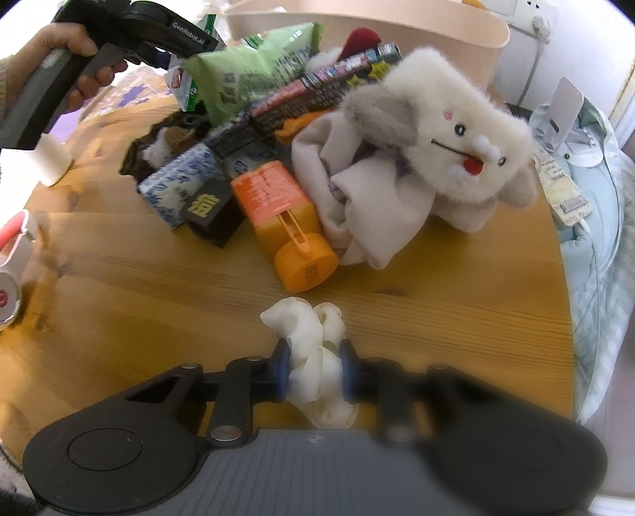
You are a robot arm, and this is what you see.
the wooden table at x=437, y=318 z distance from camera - 7in.
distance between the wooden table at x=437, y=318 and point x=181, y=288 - 7in.
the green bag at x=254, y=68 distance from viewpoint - 7in.
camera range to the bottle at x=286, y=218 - 7in.
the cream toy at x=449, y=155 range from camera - 5in.
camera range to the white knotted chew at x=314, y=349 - 5in.
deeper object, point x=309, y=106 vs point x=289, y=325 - Point x=309, y=106.
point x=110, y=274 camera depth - 9in.
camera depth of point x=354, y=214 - 6in.
